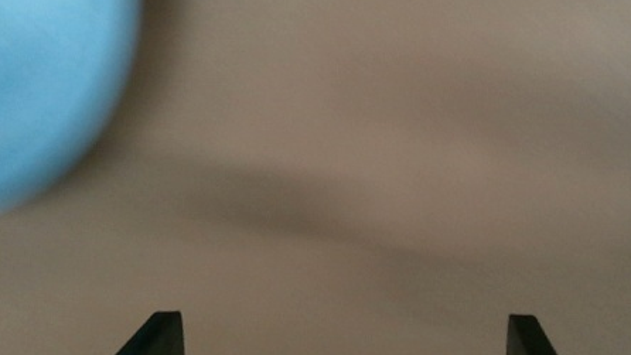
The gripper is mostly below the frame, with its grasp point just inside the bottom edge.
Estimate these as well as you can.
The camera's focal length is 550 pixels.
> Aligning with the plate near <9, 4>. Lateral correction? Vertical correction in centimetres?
13.4 cm left, 10.9 cm up.
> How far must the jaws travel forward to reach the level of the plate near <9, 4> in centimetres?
About 5.7 cm.
